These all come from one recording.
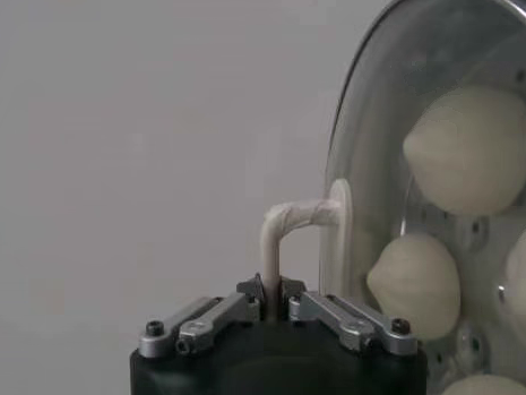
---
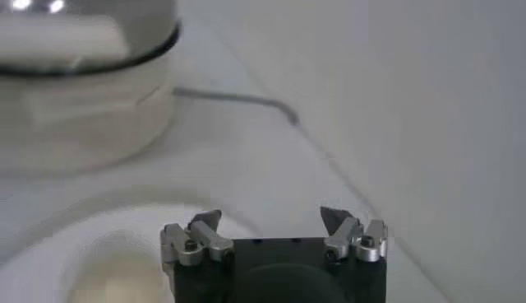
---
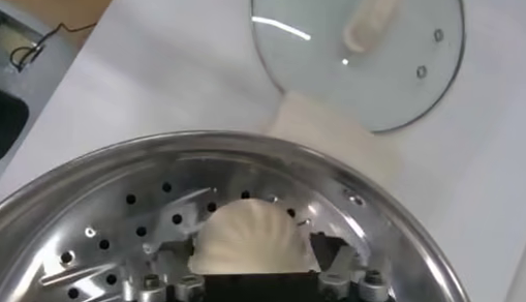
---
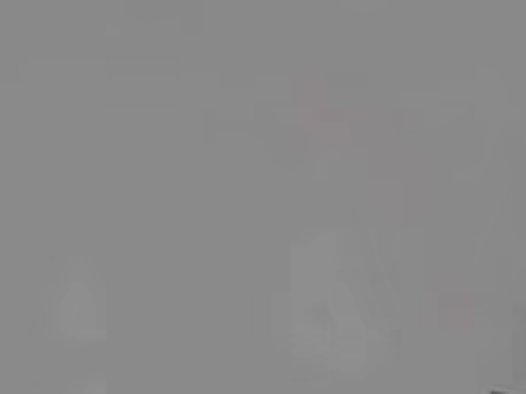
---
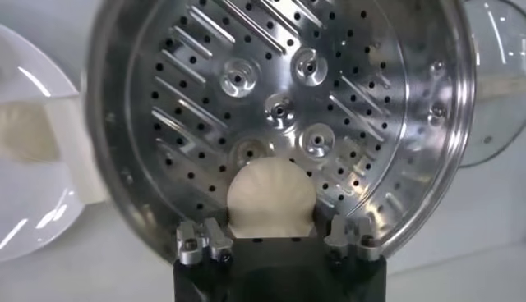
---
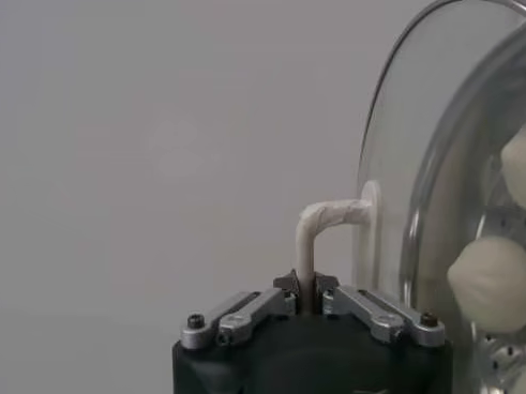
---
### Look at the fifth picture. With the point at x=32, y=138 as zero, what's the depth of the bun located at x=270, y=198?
-11.8 cm

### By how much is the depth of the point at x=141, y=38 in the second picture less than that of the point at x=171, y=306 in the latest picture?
24.7 cm

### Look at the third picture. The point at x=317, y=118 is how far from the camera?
41.0 cm

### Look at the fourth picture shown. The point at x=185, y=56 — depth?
57.9 cm

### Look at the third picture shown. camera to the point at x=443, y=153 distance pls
44.9 cm

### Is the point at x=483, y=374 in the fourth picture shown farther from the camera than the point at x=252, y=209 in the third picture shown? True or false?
true

